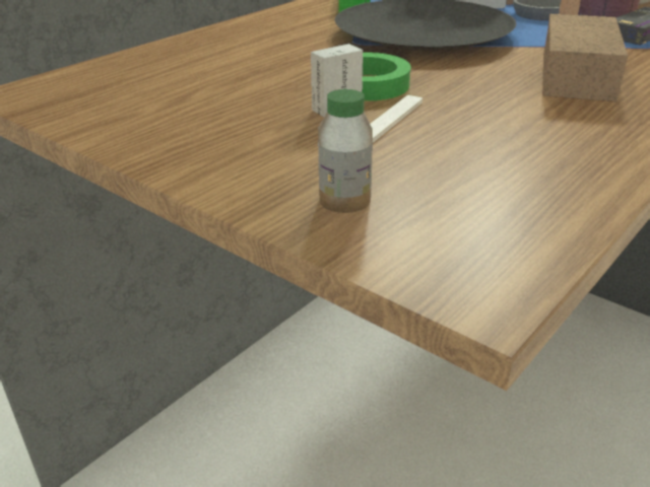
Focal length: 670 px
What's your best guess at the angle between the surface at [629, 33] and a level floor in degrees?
90 deg.

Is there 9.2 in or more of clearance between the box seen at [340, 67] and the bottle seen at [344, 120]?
No.

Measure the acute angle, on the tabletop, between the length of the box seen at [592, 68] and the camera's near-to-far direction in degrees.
16 deg.

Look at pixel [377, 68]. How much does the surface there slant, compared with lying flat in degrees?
90 deg.

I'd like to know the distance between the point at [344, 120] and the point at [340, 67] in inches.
8.5 in.

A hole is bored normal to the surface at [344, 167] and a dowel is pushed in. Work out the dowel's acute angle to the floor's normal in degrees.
90 deg.

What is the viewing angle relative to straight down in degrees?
57 deg.

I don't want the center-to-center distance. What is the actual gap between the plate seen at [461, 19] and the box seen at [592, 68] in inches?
1.9 in.

